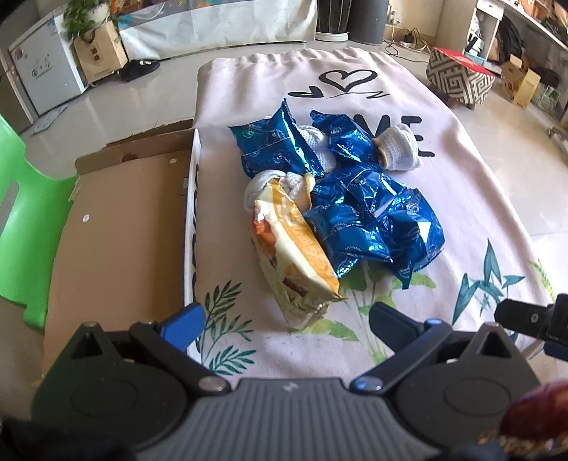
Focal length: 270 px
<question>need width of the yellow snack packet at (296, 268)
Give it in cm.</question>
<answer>About 5.2 cm across.</answer>
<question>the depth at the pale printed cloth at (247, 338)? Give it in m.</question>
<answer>About 0.234 m from the camera.</answer>
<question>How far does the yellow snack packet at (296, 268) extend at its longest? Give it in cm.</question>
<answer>Probably 11.7 cm.</answer>
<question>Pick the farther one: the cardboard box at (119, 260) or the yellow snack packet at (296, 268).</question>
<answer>The cardboard box, it's more distant.</answer>
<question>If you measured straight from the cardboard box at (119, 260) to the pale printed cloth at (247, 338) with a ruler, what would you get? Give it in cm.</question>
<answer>I'd say 17.5 cm.</answer>
